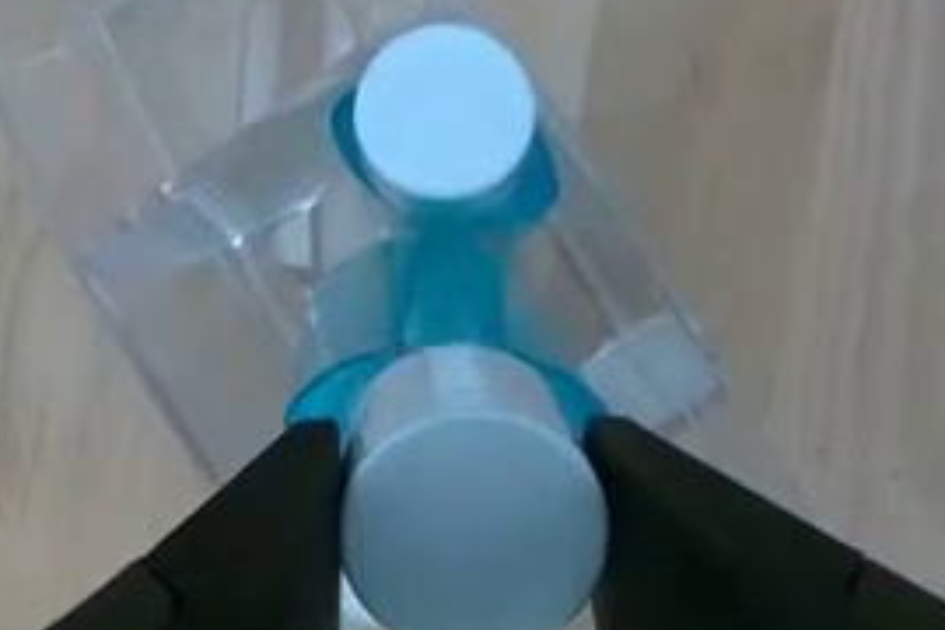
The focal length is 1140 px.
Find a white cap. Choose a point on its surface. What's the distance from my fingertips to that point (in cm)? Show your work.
Where the fingertips would meet: pixel (453, 458), depth: about 11.0 cm
White cap: pixel (474, 495), depth: about 8.8 cm
Forward = object depth - fingertip depth = 8.8 - 11.0 = -2.2 cm
Right of the fingertips: about 0.0 cm
Down from the fingertips: about -0.1 cm
Straight-line distance = sqrt(forward^2 + right^2 + down^2) = sqrt((-2.2)^2 + 0.0^2 + (-0.1)^2) = 2.2 cm
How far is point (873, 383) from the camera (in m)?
0.223
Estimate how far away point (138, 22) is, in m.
0.233
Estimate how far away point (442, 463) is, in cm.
8.9
